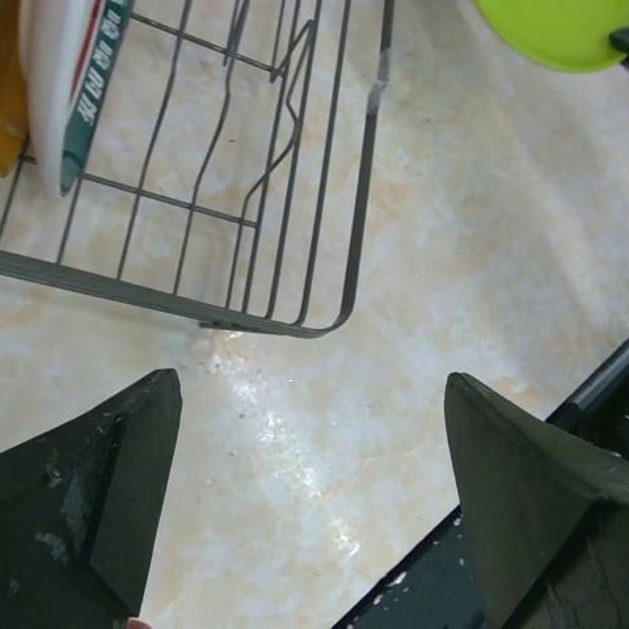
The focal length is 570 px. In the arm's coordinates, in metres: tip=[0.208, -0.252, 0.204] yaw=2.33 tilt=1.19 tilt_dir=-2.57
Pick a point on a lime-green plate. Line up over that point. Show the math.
Lime-green plate: pixel (554, 29)
Going straight down, the gripper lands at: (165, 434)
Offset right in the picture ~ 0.214 m
Offset up in the picture ~ 0.262 m
Picture right, in the arm's axes = (cos(yaw), sin(yaw)) = (cos(2.33), sin(2.33)) = (-0.688, 0.725)
Picture up, in the arm's axes = (-sin(yaw), cos(yaw)) = (-0.725, -0.688)
Move = offset right * picture right + offset up * picture up = 0.214 * (-0.688, 0.725) + 0.262 * (-0.725, -0.688) = (-0.337, -0.025) m
Target = tip + move = (0.208, -0.252) + (-0.337, -0.025) = (-0.129, -0.277) m
Length of the move = sqrt((-0.337)**2 + (-0.025)**2) = 0.338 m
Lined up already (within 0.02 m)? 0.338 >= 0.02, so no
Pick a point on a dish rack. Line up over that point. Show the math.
Dish rack: pixel (250, 288)
Going straight down, the gripper lands at: (165, 434)
Offset right in the picture ~ 0.046 m
Offset up in the picture ~ 0.091 m
Picture right, in the arm's axes = (cos(yaw), sin(yaw)) = (cos(2.33), sin(2.33)) = (-0.688, 0.725)
Picture up, in the arm's axes = (-sin(yaw), cos(yaw)) = (-0.725, -0.688)
Move = offset right * picture right + offset up * picture up = 0.046 * (-0.688, 0.725) + 0.091 * (-0.725, -0.688) = (-0.098, -0.029) m
Target = tip + move = (0.208, -0.252) + (-0.098, -0.029) = (0.110, -0.281) m
Length of the move = sqrt((-0.098)**2 + (-0.029)**2) = 0.102 m
Lined up already (within 0.02 m)? 0.102 >= 0.02, so no
